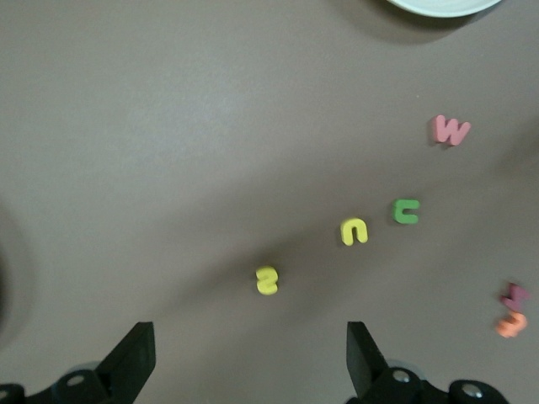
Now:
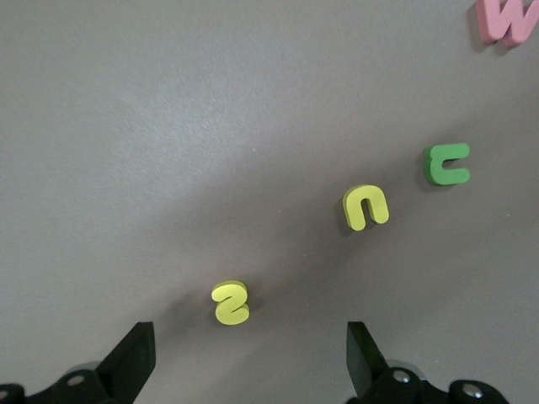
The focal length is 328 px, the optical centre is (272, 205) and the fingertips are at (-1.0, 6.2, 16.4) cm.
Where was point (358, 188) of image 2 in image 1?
[350, 220]
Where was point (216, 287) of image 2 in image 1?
[259, 269]
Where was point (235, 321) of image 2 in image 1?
[268, 292]
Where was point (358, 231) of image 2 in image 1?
[348, 245]
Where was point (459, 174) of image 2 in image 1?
[411, 218]
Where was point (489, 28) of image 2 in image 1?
[438, 135]
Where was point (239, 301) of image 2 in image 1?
[272, 279]
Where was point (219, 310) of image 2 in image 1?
[259, 283]
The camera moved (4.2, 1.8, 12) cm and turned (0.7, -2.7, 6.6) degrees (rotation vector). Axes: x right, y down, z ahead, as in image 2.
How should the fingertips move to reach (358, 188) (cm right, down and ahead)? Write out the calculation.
In image 1: (350, 220)
Lens distortion: small
Corrected for the turn = (350, 220) rotated by (-0.7, 2.7, -6.6) degrees = (368, 214)
Disparity in y = 214 - 188 = 26 px
Pixels from centre = 214 - 205 = 9 px
Depth = (focal length · move down - pixels from centre · move ahead) / disparity = (328 · 1.8 - 9 · 12) / 26 = (590.4 - 108) / 26 = 482.4 / 26 = 18.6 cm
Right of the camera = (x - centre x) · depth / focal length = (358 - 272) · 18.6 / 328 = 4.9 cm
Down from the camera = (y - centre y) · depth / focal length = (188 - 205) · 18.6 / 328 = -1.0 cm
From the fingertips = (right, down, depth) - fingertips = (4.9, -1.0, 18.6) - (-1.0, 6.2, 16.4) = (5.9, -7.2, 2.2) cm
Between the fingers? no
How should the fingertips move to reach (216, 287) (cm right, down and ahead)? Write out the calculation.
In image 1: (259, 269)
Lens distortion: small
Corrected for the turn = (259, 269) rotated by (-0.7, 2.7, -6.6) degrees = (282, 273)
Disparity in x = 282 - 216 = 66 px
Pixels from centre = 282 - 272 = 10 px
Depth = (focal length · move right - pixels from centre · move ahead) / disparity = (328 · 4.2 - 10 · 12) / 66 = (1377.6 - 120) / 66 = 1257.6 / 66 = 19.1 cm
Right of the camera = (x - centre x) · depth / focal length = (216 - 272) · 19.1 / 328 = -3.3 cm
Down from the camera = (y - centre y) · depth / focal length = (287 - 205) · 19.1 / 328 = 4.8 cm
From the fingertips = (right, down, depth) - fingertips = (-3.3, 4.8, 19.1) - (-1.0, 6.2, 16.4) = (-2.3, -1.4, 2.7) cm
Between the fingers? no
